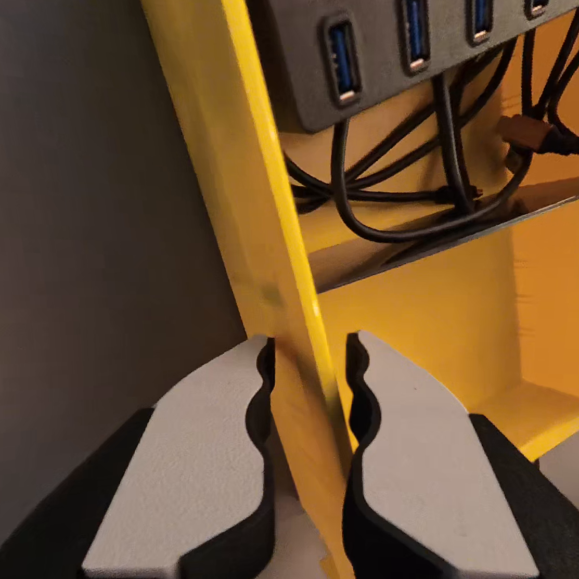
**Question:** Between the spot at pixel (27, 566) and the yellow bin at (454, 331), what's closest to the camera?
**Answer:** The spot at pixel (27, 566)

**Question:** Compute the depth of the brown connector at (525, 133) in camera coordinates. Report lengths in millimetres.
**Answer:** About 214 millimetres

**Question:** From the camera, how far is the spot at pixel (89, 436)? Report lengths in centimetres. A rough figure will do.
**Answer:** About 18 centimetres

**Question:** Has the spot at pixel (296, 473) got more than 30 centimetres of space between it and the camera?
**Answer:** No

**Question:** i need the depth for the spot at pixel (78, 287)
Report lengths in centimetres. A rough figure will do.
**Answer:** About 17 centimetres

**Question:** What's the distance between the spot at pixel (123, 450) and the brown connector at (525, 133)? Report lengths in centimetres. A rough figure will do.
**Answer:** About 23 centimetres

